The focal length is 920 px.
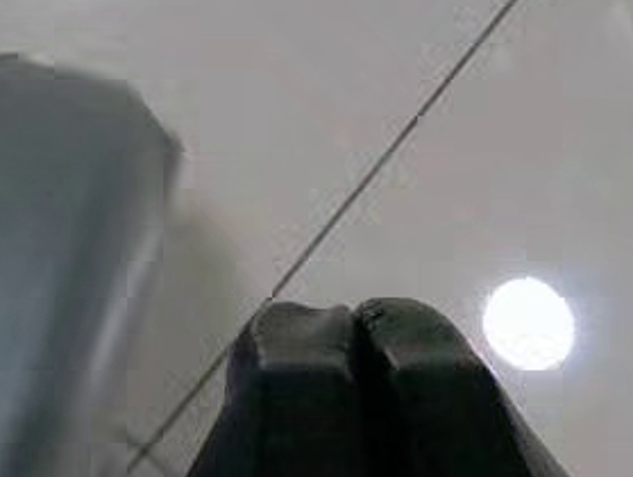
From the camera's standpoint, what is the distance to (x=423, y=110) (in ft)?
2.13

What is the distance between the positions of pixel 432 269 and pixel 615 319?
0.14 metres

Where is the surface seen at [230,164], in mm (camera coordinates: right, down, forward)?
(-58, -48, 605)

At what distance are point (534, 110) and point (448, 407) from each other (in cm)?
62.9

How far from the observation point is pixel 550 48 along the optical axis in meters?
0.69

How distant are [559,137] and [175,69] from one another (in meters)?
0.28

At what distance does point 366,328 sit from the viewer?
3.44 inches

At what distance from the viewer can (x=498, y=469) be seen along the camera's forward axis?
67 mm

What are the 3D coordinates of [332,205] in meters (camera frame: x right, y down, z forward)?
(0.010, -0.021, 0.617)

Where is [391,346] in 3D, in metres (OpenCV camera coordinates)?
(0.006, 0.009, 0.080)

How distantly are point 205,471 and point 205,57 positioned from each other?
57.0 cm

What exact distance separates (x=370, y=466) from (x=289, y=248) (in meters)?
0.53

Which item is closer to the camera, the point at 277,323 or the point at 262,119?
the point at 277,323

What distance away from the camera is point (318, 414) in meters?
0.07

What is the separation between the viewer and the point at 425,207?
634 millimetres

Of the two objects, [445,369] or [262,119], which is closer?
[445,369]

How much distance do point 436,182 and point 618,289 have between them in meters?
0.15

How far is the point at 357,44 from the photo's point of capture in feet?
2.13

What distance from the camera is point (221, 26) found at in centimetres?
62.6

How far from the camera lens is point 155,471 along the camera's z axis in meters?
0.54
